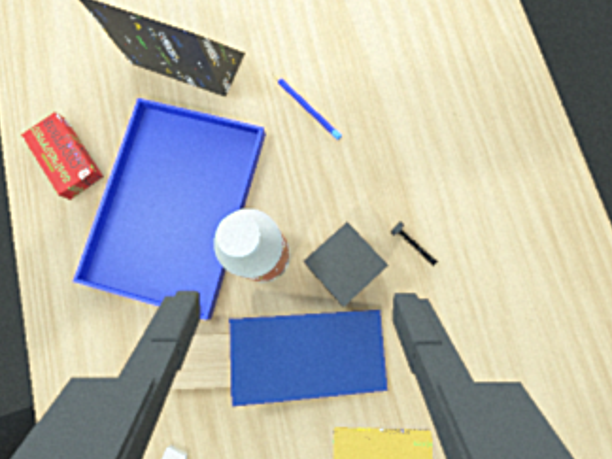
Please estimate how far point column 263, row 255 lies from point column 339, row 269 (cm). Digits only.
7.7
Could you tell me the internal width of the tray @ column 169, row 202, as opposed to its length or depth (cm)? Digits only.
12.7
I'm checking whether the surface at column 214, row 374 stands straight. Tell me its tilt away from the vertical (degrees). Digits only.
90
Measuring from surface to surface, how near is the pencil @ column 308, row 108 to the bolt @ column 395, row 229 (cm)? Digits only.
10.1
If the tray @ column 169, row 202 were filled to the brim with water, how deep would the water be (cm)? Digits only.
1.6
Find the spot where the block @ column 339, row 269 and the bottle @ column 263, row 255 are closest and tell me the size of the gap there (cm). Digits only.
1.6
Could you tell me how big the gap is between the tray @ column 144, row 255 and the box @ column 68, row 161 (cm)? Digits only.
1.6
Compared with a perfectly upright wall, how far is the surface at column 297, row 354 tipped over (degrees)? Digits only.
73
